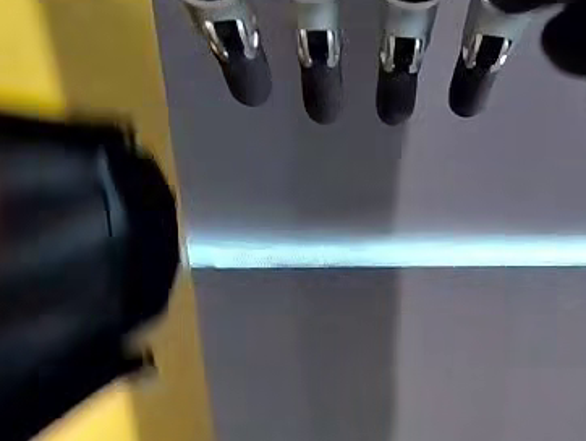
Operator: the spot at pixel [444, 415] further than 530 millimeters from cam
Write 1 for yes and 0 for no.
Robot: 1
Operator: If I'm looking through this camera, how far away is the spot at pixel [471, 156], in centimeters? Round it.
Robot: 70
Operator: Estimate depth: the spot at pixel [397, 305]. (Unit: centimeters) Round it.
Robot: 80
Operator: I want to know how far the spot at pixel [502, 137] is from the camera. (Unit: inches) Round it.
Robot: 27
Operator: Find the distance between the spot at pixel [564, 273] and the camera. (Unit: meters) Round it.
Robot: 0.77
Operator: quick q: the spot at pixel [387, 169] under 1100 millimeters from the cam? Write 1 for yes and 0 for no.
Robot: 1
